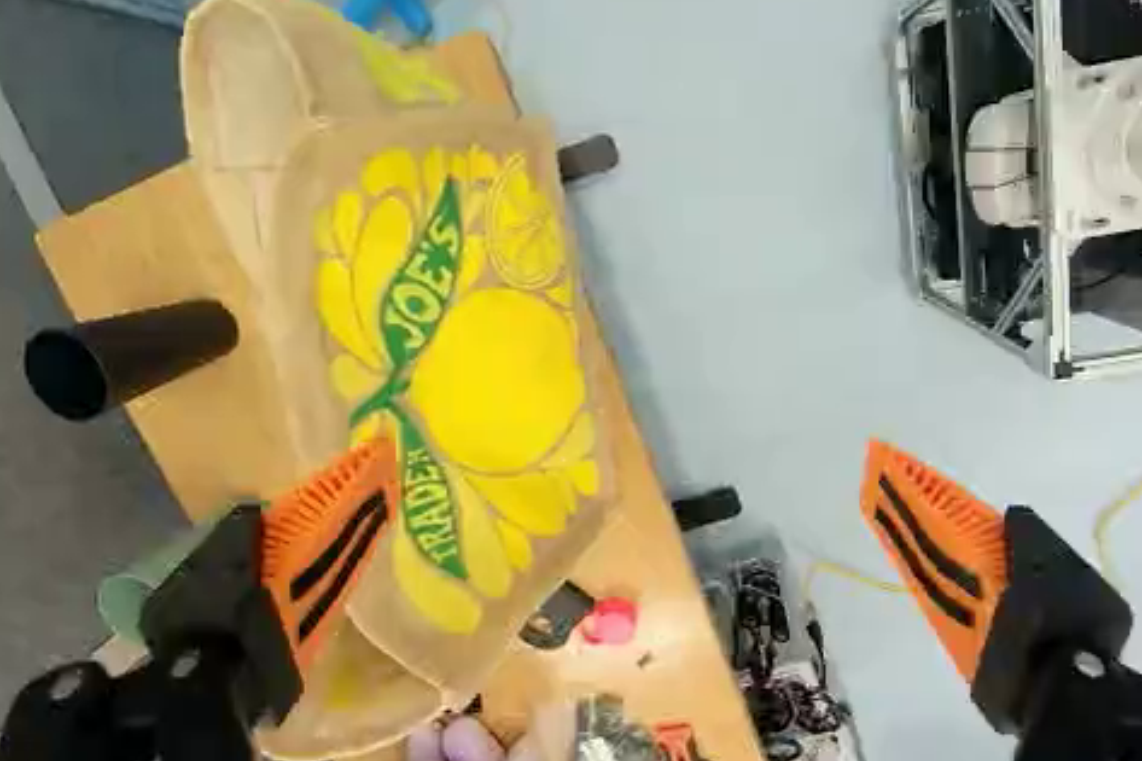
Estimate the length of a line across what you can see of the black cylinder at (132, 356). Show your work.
True size ~ 7.7 cm
Edges: (124, 316), (140, 394)
Size in pixels = sqrt((140 - 124)**2 + (394 - 316)**2) = 80 px
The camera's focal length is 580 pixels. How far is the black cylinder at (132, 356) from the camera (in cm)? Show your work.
Distance = focal length * true size / size in pixels = 580 * 7.7 / 80 = 55.8 cm
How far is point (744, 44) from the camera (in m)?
1.181
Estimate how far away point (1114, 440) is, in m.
1.304
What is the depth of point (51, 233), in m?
0.667
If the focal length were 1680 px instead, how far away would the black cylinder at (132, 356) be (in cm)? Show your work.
Distance = focal length * true size / size in pixels = 1680 * 7.7 / 80 = 161.7 cm
